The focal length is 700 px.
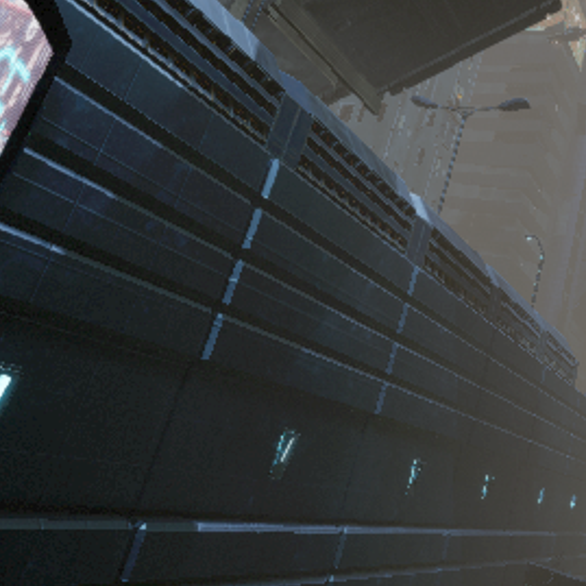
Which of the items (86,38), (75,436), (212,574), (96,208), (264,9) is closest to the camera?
(86,38)

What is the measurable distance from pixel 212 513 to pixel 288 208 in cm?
540

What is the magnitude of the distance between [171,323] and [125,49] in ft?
13.3

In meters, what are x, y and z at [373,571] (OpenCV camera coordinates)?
(2.06, 6.42, 17.75)

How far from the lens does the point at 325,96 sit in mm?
21568

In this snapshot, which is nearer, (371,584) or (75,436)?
(75,436)

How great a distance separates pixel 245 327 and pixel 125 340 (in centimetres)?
235

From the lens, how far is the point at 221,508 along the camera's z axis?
1314cm

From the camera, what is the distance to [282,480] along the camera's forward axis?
14.4 meters

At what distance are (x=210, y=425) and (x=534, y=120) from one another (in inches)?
2429

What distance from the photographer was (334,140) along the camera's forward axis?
14326mm

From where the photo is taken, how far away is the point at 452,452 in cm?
2077

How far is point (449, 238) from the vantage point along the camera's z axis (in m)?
19.6

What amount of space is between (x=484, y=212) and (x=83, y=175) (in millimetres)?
60626

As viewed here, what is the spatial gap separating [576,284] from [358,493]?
60841 millimetres

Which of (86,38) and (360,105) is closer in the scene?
(86,38)

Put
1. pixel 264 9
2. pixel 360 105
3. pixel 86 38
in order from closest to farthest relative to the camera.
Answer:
pixel 86 38 < pixel 264 9 < pixel 360 105

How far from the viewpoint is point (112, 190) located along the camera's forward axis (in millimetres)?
10092

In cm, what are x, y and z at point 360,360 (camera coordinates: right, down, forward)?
(154, 139, 1556)

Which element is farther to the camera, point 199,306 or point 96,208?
point 199,306

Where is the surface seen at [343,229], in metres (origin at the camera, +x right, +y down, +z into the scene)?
(1.06, -1.31, 14.21)

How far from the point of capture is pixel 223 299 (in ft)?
39.4

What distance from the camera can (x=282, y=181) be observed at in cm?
1248
